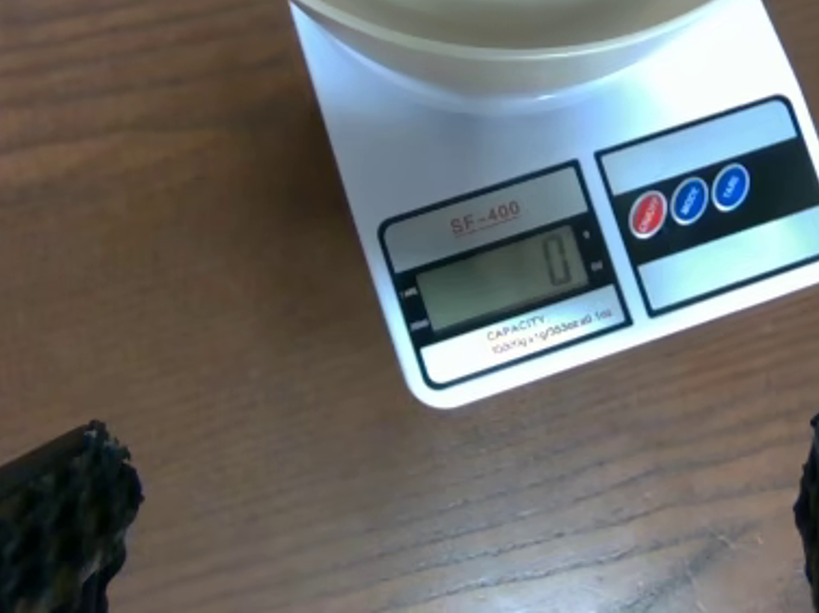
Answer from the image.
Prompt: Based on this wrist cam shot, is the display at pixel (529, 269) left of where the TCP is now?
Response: no

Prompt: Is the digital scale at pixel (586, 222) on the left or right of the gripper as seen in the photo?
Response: right

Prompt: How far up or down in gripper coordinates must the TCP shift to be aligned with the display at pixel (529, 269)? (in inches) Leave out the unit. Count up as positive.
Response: -1.5

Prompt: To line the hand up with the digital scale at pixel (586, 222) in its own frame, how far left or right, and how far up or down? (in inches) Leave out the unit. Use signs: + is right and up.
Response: [1.5, -1.0]

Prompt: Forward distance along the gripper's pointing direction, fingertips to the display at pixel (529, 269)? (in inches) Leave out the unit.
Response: 4.8

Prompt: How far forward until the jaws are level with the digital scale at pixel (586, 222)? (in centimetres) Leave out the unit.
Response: 13.1

